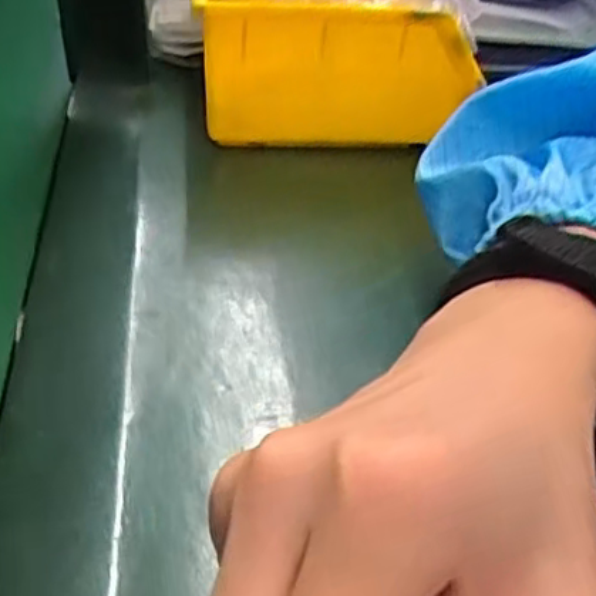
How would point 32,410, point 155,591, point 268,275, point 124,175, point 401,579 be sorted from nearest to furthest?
1. point 401,579
2. point 155,591
3. point 32,410
4. point 268,275
5. point 124,175

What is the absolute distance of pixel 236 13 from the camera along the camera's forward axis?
38.9 centimetres

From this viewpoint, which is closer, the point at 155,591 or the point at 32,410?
the point at 155,591

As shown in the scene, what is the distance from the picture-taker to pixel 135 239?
36.8 cm

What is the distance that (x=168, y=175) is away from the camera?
0.410 m

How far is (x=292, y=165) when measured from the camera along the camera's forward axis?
0.440 meters

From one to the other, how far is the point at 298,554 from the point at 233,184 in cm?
27.9

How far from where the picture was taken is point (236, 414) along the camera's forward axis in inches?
11.30

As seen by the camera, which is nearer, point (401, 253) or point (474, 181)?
point (474, 181)

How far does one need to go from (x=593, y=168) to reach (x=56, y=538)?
8.34 inches

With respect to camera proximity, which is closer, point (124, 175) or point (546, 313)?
point (546, 313)

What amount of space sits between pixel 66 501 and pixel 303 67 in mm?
243

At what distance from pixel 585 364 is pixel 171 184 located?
231mm

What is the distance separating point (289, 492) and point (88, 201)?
0.242m

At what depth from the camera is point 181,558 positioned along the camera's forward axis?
0.785 feet

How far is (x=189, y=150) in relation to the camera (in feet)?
1.414

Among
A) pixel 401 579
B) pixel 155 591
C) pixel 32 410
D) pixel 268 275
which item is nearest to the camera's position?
pixel 401 579

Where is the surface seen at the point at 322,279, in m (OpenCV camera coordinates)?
(0.010, -0.007, 0.352)

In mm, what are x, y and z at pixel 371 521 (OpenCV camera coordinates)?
(13, 41, 158)

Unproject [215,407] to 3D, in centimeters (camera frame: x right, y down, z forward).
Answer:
(-2.7, 3.6, 28.9)

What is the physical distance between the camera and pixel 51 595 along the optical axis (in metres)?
0.226

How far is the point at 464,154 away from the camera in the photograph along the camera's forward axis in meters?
0.337

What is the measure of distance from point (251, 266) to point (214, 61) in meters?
0.111
